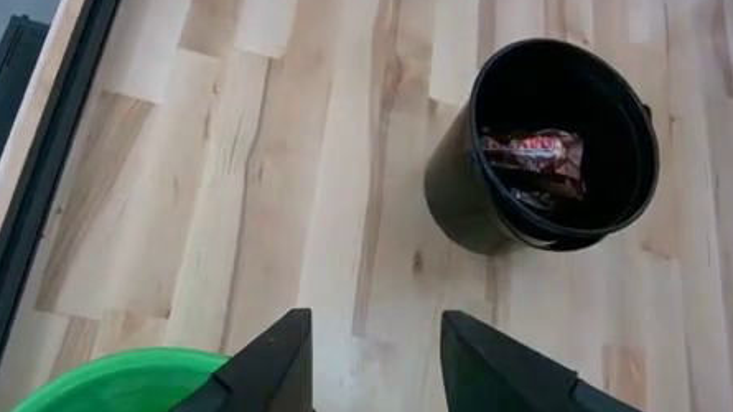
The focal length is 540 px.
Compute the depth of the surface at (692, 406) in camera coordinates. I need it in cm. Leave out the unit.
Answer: 46.4
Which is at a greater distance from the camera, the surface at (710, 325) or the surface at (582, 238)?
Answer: surface at (710, 325)
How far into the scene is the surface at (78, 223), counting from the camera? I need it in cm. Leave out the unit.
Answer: 36.4
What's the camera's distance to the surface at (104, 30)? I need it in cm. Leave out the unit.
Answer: 41.3
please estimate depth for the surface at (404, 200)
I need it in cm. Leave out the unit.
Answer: 44.9
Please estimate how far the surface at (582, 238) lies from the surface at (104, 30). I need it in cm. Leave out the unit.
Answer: 38.4
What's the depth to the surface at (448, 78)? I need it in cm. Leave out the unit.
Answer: 50.7
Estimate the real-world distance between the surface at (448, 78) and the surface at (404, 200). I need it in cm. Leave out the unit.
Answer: 13.4
